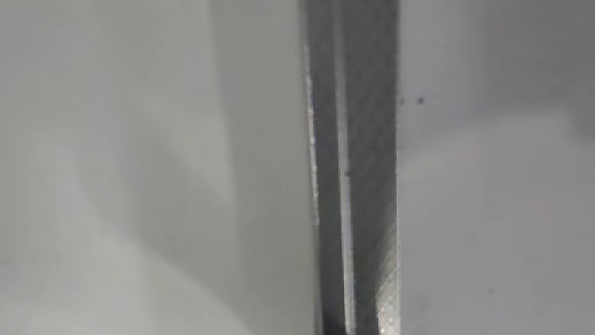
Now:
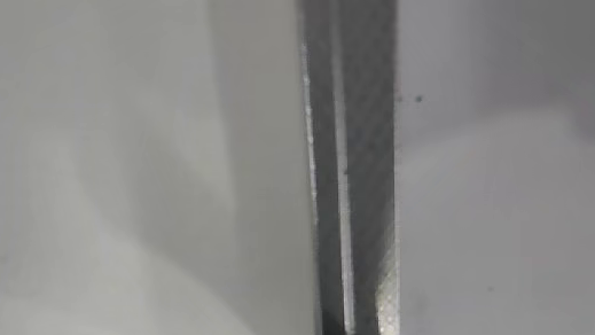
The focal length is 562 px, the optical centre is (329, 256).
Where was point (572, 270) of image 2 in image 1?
[573, 278]
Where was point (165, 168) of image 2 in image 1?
[168, 177]
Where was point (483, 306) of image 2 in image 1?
[483, 315]
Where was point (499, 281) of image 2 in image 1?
[499, 290]
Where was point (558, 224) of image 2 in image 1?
[559, 233]
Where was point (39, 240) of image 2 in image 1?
[42, 249]
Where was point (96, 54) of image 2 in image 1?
[100, 65]
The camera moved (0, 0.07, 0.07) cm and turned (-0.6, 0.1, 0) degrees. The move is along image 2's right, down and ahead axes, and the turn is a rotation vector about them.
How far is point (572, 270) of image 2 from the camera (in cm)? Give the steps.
Same point in image 1: (573, 278)
Lens distortion: small
With the camera's turn undone = (573, 278) rotated by (0.6, -0.1, 0) degrees = (572, 272)
Parallax in y = 272 - 270 = 2 px, too small to triangulate
Depth: about 14.0 cm
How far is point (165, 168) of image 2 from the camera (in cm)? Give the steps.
Same point in image 1: (168, 177)
Lens distortion: small
With the camera's turn undone = (168, 177) rotated by (0.6, -0.1, 0) degrees = (167, 171)
Parallax in y = 171 - 168 = 3 px, too small to triangulate
Depth: about 12.5 cm
